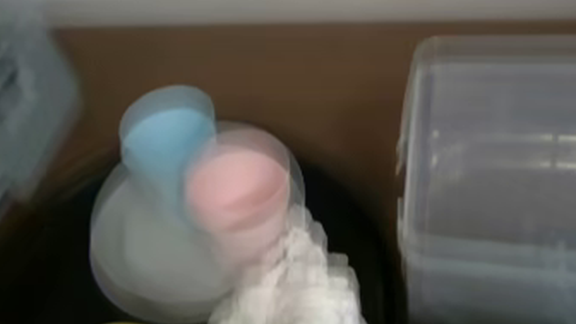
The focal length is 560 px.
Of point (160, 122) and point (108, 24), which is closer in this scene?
point (160, 122)

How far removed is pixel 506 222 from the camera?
442 mm

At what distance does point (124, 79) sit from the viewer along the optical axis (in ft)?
2.089

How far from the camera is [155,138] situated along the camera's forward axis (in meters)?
0.448

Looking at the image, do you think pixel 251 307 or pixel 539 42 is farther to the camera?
pixel 539 42

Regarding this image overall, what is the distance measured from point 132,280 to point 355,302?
186 mm

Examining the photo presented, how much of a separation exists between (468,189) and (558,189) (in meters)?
0.068

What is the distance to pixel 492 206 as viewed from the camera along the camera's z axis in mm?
454

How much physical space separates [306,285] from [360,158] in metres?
0.171

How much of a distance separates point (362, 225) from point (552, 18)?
0.329 m

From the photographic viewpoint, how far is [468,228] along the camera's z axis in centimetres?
44.3

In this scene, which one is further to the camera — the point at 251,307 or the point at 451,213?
the point at 451,213

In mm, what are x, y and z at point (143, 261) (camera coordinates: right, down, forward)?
(-123, 85, 462)

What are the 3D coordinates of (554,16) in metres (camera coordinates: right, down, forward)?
(0.275, -0.150, 0.602)

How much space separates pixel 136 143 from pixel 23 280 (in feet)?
0.536

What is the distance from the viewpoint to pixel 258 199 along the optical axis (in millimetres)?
387

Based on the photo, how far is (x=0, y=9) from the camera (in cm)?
78.5

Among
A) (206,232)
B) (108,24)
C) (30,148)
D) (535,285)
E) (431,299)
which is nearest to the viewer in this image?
(535,285)

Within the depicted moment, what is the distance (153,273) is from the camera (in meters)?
0.453

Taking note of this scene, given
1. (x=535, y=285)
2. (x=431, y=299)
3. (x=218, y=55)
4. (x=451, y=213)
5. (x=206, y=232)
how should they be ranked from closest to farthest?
(x=535, y=285) → (x=431, y=299) → (x=206, y=232) → (x=451, y=213) → (x=218, y=55)

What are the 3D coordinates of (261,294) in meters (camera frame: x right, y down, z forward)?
(-0.019, 0.094, 0.387)

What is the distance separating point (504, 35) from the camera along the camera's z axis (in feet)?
1.952

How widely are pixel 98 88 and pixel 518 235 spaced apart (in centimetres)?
46.4
